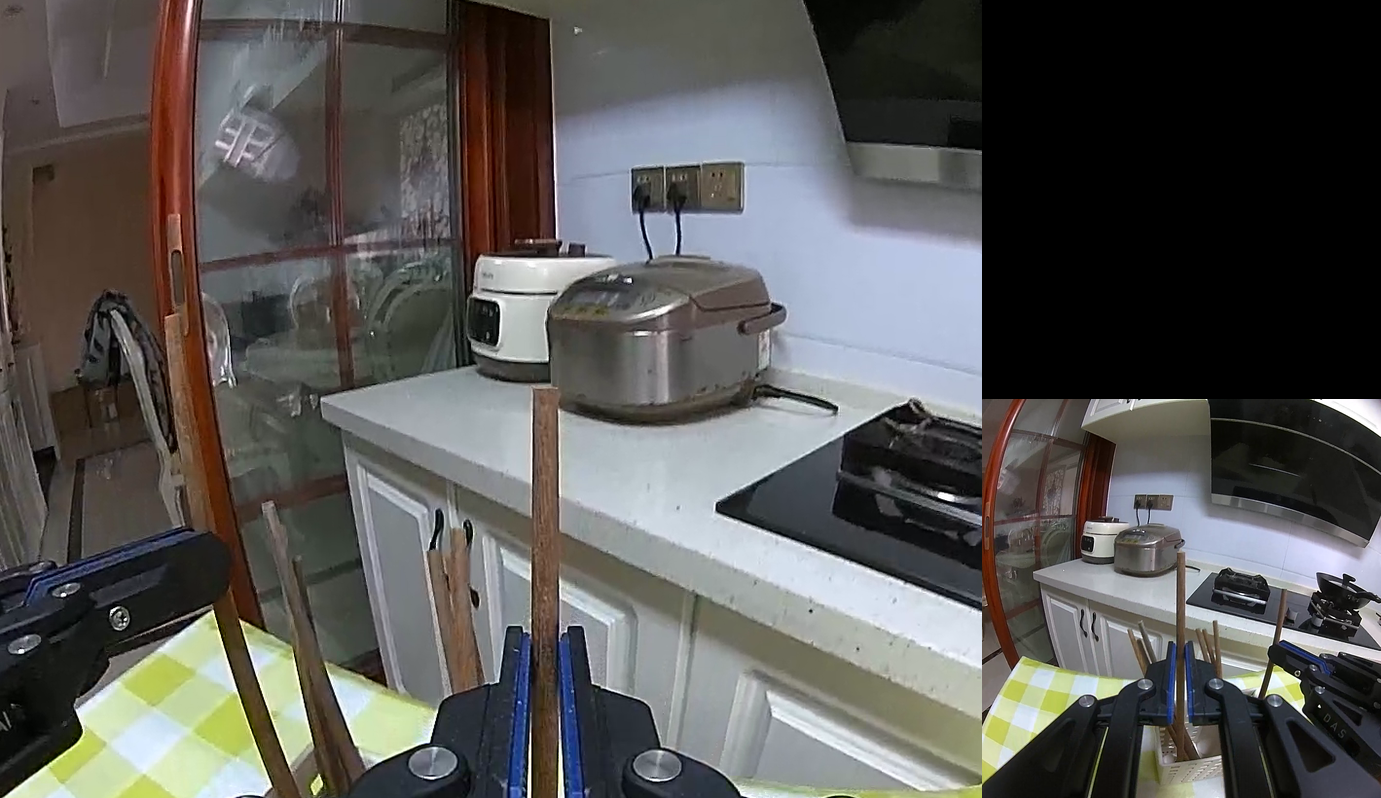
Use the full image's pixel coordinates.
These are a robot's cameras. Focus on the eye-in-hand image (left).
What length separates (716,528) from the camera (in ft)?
1.572

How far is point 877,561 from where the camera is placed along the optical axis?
39.3 cm

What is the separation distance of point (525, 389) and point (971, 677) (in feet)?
2.743

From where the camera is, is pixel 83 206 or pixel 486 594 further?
pixel 83 206

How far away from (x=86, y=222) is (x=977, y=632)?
5549 millimetres

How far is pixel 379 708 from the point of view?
16.37 inches

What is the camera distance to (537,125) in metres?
1.310

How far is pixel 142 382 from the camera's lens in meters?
1.928

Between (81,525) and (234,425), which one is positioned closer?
(234,425)

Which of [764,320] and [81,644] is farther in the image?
[764,320]

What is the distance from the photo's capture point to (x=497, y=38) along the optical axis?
128.0 centimetres

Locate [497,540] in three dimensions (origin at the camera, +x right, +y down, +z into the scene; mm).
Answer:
(7, 175, 734)

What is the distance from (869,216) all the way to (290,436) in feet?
3.818

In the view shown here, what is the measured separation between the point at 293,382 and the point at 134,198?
173.86 inches

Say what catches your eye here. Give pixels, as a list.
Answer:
- glass sliding door (287, 247)

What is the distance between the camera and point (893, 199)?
0.748m

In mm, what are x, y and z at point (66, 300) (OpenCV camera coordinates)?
(-3522, -980, 4065)

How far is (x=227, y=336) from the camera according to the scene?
1102 millimetres
